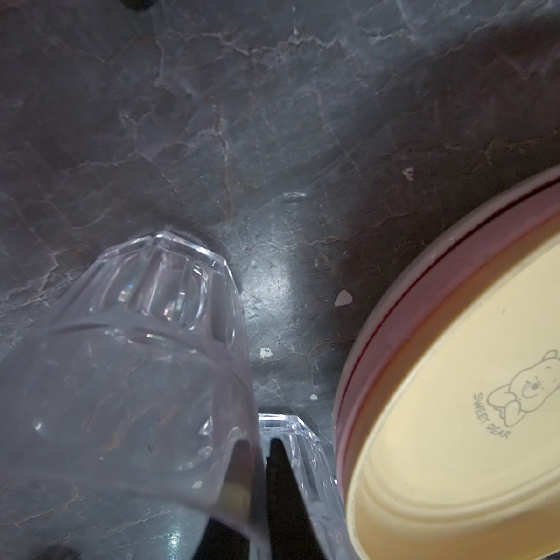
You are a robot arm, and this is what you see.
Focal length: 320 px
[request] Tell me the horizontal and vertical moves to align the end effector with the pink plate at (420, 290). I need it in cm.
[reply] right 5.1 centimetres / up 4.0 centimetres
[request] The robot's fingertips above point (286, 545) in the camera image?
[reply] yes
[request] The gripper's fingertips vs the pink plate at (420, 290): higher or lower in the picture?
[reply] lower
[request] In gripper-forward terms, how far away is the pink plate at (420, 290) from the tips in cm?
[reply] 2.4 centimetres
